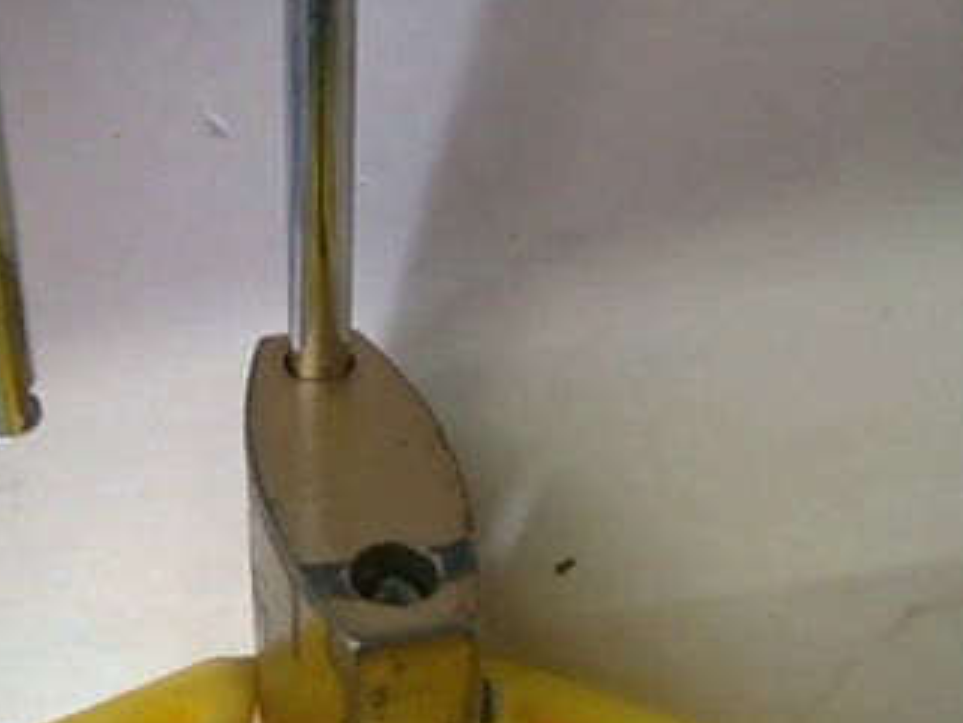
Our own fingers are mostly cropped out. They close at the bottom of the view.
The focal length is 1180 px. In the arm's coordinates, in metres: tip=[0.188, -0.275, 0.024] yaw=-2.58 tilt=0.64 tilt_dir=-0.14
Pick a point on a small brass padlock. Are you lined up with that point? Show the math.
Small brass padlock: pixel (373, 679)
Spot straight below the gripper: (359, 712)
Error right in the image ≈ 0.014 m
Error up in the image ≈ 0.015 m
Image right, in the arm's axes = (cos(yaw), sin(yaw)) = (cos(-2.58), sin(-2.58)) = (-0.846, -0.533)
Image up, in the arm's axes = (-sin(yaw), cos(yaw)) = (0.533, -0.846)
Move = error right × image right + error up × image up = 0.014 × (-0.846, -0.533) + 0.015 × (0.533, -0.846) = (-0.004, -0.020) m
New position = tip + move = (0.188, -0.275) + (-0.004, -0.020) = (0.184, -0.295) m
Length of the move = √((-0.004)² + (-0.020)²) = 0.02040 m
Lined up (within 0.02 m)? 0.02040 ≥ 0.02, so no
